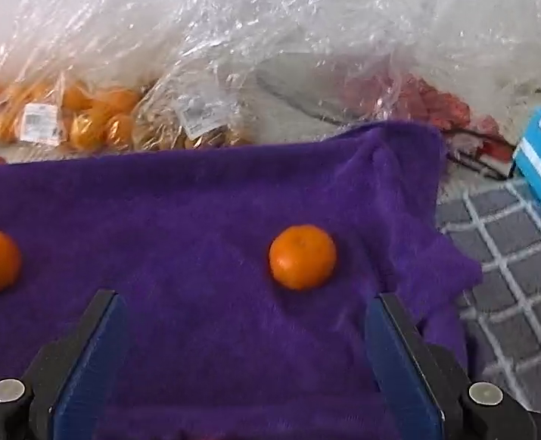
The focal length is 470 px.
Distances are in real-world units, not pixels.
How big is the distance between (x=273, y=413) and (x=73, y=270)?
0.570ft

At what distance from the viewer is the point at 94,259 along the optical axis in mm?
301

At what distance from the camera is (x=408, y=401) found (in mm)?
83

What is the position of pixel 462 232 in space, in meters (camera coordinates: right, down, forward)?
(0.138, 0.011, 0.316)

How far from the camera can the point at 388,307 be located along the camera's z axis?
10.2cm

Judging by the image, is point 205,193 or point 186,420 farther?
point 205,193

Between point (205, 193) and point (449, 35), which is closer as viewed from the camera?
point (205, 193)

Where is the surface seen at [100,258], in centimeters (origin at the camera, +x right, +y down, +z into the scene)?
(-11.5, 2.8, 30.2)

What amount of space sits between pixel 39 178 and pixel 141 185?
3.25 inches

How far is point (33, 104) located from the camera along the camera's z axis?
1.290 ft

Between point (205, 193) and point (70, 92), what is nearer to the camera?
point (205, 193)

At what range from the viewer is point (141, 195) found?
0.341 m

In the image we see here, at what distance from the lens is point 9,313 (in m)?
0.266

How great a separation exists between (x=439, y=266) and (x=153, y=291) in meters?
0.171

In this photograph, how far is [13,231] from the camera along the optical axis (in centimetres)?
31.4

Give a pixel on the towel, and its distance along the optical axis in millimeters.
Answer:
[193,347], 255 millimeters

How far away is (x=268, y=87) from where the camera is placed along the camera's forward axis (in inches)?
14.17
